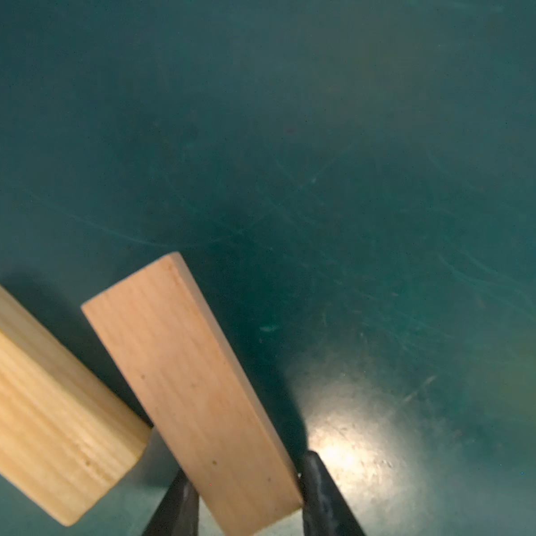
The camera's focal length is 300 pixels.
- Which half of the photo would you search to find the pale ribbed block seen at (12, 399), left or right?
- left
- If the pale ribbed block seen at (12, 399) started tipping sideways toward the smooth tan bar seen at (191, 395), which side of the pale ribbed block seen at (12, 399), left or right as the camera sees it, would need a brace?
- right
